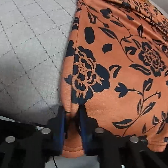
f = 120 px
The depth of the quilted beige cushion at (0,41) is 12 centimetres.
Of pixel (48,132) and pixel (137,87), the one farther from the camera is pixel (137,87).
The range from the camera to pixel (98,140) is 7 centimetres.
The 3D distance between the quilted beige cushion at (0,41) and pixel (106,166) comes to 17 centimetres.
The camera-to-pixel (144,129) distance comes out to 15 centimetres.
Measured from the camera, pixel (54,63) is 13 centimetres away.
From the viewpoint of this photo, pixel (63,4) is 17 centimetres away.
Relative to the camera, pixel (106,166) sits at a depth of 5 centimetres.
